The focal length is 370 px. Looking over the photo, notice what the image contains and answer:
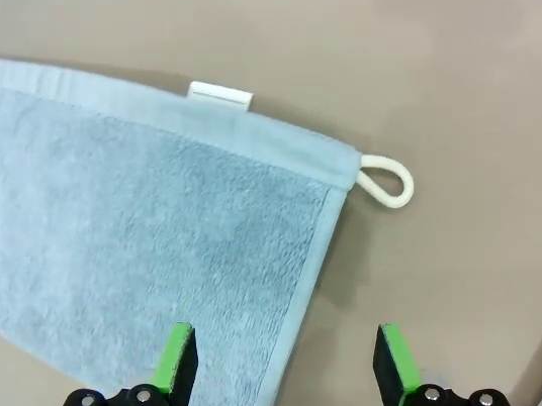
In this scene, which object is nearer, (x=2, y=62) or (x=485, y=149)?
(x=485, y=149)

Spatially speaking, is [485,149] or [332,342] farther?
[332,342]

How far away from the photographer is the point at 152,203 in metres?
0.178

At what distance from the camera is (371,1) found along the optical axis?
0.152m

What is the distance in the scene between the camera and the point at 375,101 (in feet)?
0.515

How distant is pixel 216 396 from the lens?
0.607 ft

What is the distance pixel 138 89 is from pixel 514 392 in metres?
0.267

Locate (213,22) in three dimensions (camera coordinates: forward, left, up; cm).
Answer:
(16.4, 2.9, 8.8)

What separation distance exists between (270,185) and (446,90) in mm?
93

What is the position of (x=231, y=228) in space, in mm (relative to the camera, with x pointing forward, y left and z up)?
(173, 19, -12)

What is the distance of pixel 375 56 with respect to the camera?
154 mm

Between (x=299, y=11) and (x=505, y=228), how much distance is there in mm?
144

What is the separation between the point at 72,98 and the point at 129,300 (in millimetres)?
116

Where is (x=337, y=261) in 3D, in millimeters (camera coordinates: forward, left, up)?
(167, -31, -27)

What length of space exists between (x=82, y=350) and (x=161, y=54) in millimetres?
181

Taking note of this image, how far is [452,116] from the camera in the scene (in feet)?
0.498

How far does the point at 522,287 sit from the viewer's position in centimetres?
15.4

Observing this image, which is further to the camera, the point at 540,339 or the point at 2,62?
the point at 2,62

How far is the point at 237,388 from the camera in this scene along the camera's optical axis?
18.2 cm

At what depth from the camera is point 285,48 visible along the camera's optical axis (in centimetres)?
16.0

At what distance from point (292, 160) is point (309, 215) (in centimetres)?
2.6
